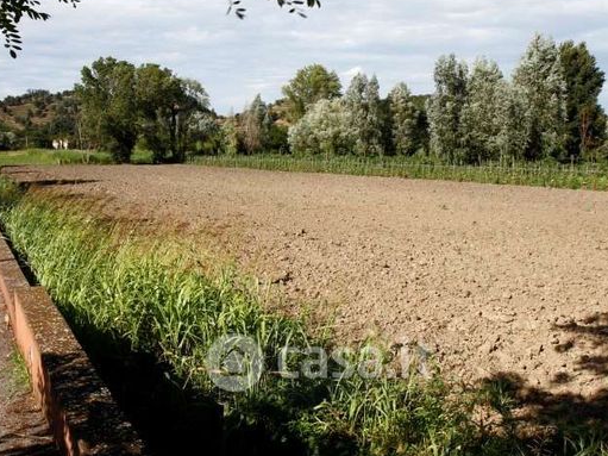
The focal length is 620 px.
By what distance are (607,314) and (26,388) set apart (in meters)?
5.85

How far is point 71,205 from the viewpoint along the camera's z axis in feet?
43.2

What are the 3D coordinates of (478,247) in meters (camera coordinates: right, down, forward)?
(3.11, 0.34, 11.02)

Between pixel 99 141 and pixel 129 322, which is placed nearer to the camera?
pixel 129 322

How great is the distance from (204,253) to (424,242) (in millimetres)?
5320

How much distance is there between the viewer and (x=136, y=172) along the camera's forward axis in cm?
4673

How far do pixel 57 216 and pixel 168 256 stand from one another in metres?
3.75

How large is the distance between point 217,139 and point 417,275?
6518cm

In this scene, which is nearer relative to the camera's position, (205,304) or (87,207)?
(205,304)

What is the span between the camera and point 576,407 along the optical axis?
201 inches

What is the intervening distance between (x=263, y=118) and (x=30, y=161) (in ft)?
82.7

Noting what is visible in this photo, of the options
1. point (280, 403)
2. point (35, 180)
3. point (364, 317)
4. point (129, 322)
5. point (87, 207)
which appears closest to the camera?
point (280, 403)

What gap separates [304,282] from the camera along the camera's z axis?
8.24m

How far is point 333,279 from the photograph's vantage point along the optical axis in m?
8.40

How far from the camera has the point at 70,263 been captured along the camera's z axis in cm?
677

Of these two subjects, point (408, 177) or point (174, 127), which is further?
point (174, 127)

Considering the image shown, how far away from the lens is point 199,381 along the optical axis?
183 inches

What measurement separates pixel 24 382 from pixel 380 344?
2.95 metres

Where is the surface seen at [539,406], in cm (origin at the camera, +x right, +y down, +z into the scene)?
(197, 149, 519)

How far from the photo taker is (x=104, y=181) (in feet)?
111

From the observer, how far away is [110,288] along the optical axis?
232 inches

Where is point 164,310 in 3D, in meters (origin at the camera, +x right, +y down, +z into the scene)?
(-1.20, 0.71, 5.41)

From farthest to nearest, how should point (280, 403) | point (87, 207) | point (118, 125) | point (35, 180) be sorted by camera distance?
1. point (118, 125)
2. point (35, 180)
3. point (87, 207)
4. point (280, 403)
